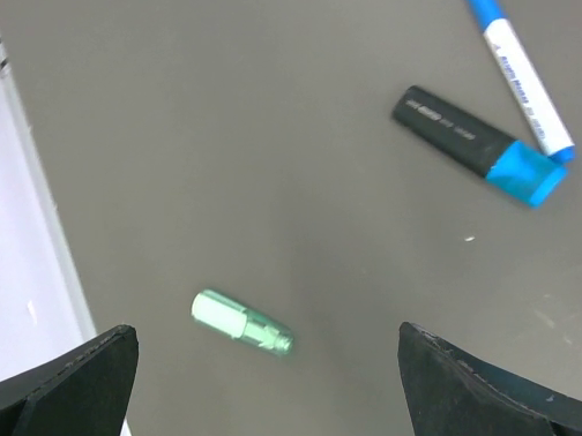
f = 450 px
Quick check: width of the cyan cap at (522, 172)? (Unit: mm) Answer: 33 mm
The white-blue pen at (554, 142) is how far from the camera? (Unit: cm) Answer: 24.8 cm
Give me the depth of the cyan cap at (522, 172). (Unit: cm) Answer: 24.8 cm
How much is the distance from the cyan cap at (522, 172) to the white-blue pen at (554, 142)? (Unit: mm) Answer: 25 mm
